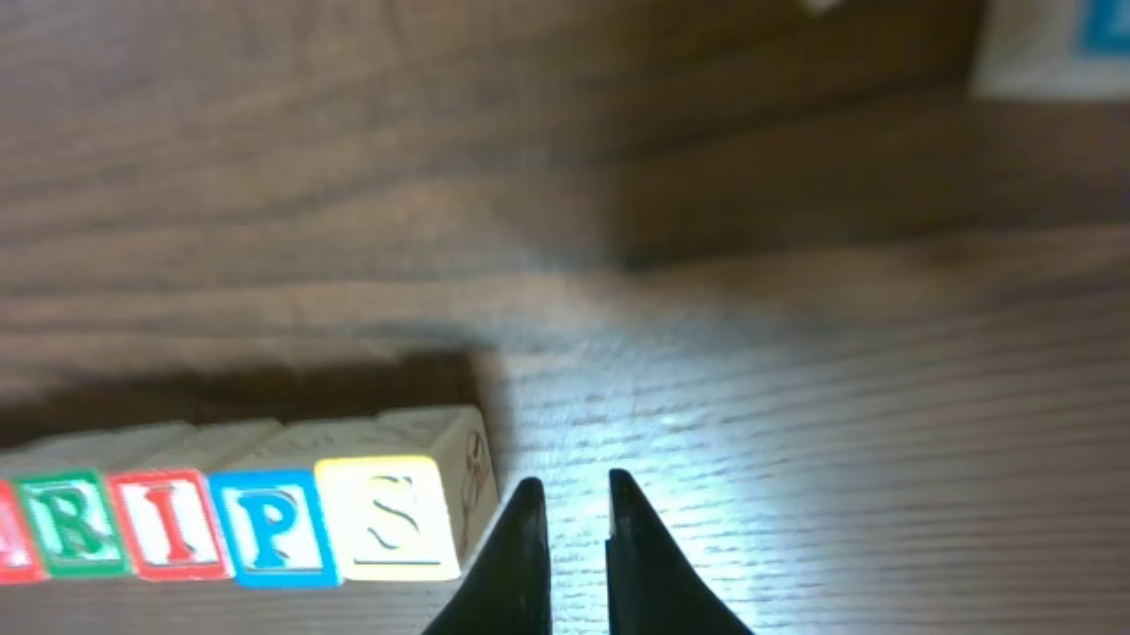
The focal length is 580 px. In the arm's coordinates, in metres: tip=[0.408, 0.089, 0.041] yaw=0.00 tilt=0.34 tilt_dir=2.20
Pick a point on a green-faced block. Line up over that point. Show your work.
Green-faced block: pixel (64, 500)
Spot straight below the gripper: (601, 423)
Error right in the image ≈ -0.134 m
Error up in the image ≈ -0.022 m
Image right, in the arm's axes = (cos(yaw), sin(yaw)) = (cos(0.00), sin(0.00)) = (1.000, 0.000)
Image up, in the arm's axes = (-sin(yaw), cos(yaw)) = (0.000, 1.000)
Move = error right · image right + error up · image up = -0.134 · (1.000, 0.000) + (-0.022) · (0.000, 1.000) = (-0.134, -0.022) m
Goal = tip + move = (0.408, 0.089) + (-0.134, -0.022) = (0.274, 0.067) m
Length of the move = √((-0.134)² + (-0.022)²) = 0.136 m
Lined up before the move (within 0.02 m)? 0.136 ≥ 0.02, so no
